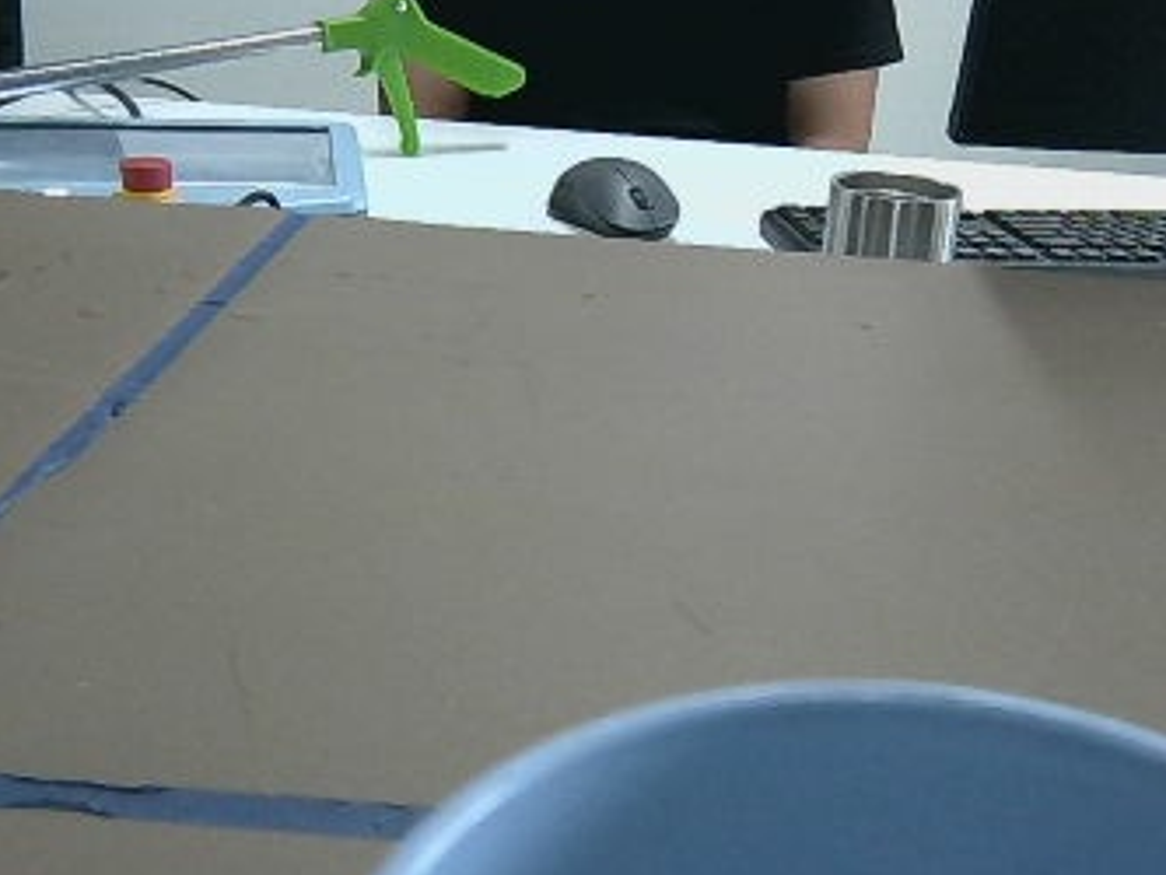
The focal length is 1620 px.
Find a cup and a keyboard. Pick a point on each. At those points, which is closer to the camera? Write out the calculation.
Cup: at (880, 215), depth: about 68.5 cm
Keyboard: at (1136, 243), depth: about 105.0 cm
Comparison: 68.5 < 105.0
Closer: cup
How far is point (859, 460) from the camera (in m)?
0.469
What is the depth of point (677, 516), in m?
0.424
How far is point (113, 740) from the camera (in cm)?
31.0
